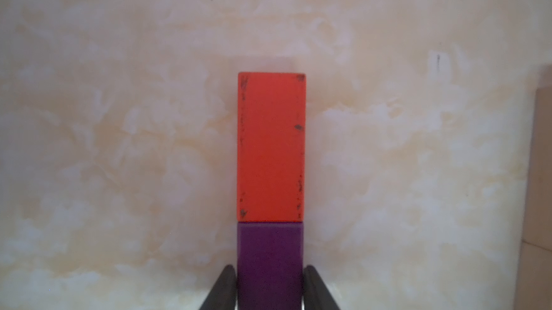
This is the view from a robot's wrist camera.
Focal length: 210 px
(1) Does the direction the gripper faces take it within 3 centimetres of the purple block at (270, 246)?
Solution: Yes
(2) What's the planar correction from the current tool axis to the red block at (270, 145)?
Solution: Right: 0.1 centimetres, up: 5.1 centimetres
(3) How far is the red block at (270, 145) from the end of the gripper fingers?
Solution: About 5.5 centimetres
